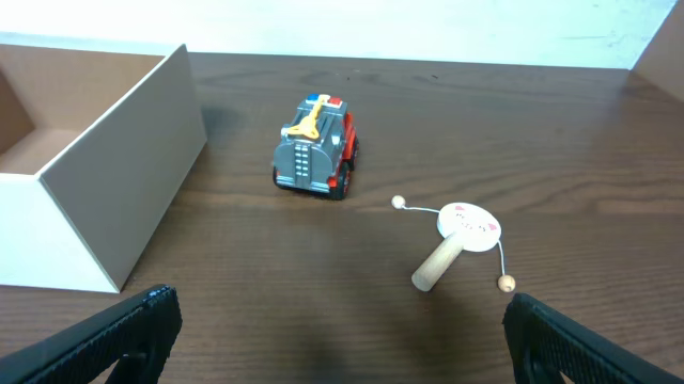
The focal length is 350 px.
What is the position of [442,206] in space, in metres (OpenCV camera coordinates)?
(0.092, 0.014, 0.307)

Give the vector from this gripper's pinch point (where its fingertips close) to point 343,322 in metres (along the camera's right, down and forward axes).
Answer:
(0.003, 0.049, 0.126)

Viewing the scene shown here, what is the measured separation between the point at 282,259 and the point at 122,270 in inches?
4.19

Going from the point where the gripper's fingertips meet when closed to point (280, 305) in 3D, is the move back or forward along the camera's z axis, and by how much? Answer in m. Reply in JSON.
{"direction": "forward", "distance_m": 0.132}

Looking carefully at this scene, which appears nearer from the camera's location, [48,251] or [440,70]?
[48,251]

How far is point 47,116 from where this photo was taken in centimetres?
35.5

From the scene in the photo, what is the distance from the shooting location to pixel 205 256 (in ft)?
0.831

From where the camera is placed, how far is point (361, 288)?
0.239 meters

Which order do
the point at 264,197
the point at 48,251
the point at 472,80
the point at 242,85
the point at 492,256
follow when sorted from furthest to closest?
the point at 472,80, the point at 242,85, the point at 264,197, the point at 492,256, the point at 48,251

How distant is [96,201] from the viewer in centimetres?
20.0

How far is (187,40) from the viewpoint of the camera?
53.9cm

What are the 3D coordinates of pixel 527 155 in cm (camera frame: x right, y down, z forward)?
(20.5, -3.8, 37.4)

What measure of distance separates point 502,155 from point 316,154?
223 mm

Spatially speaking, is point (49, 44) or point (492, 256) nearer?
point (492, 256)

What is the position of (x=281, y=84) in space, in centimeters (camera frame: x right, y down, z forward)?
(-7.8, -14.4, 47.2)

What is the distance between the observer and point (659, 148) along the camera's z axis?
0.400 metres

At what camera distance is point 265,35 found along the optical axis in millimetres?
539

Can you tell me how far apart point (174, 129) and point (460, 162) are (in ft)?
0.888

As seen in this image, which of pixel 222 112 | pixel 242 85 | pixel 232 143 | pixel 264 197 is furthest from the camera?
pixel 242 85

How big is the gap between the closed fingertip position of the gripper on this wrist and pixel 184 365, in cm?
14.9

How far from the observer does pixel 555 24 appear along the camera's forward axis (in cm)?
53.9

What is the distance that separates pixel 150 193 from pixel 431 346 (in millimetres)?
222

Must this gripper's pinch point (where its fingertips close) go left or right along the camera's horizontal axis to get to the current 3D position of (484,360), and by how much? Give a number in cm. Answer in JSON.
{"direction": "right", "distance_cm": 8.8}

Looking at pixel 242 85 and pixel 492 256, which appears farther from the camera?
pixel 242 85

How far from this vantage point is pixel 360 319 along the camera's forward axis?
22.2cm

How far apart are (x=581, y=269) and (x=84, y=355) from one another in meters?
0.306

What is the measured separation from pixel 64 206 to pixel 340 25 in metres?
0.465
